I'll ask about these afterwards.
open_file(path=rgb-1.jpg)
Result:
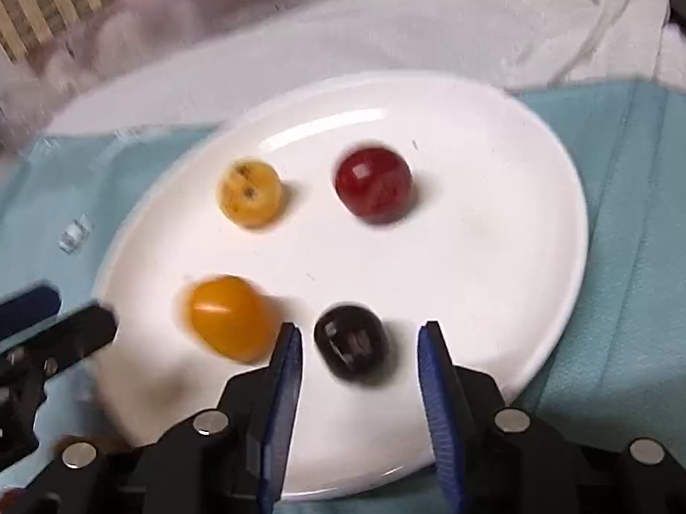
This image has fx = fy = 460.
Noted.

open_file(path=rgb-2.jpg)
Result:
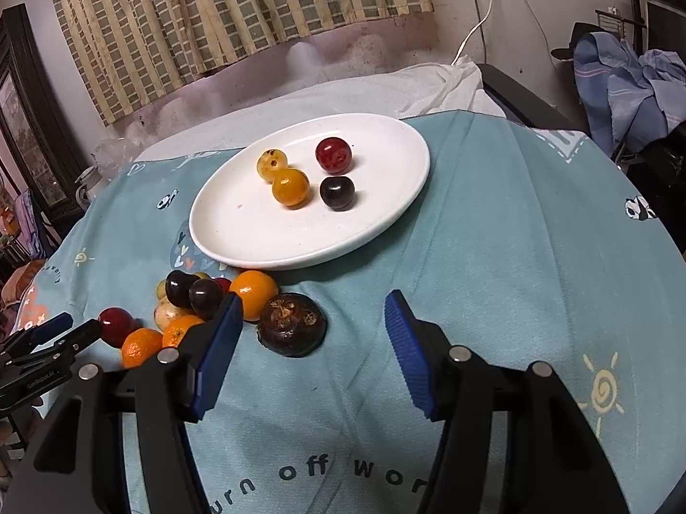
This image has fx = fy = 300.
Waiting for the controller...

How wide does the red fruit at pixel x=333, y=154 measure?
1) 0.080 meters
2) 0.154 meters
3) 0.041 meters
3

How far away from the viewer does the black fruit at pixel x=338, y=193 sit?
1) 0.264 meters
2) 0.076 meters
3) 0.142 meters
1

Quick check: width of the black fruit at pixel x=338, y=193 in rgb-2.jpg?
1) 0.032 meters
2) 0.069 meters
1

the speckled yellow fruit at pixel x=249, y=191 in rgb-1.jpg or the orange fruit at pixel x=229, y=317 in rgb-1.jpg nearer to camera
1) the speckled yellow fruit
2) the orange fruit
2

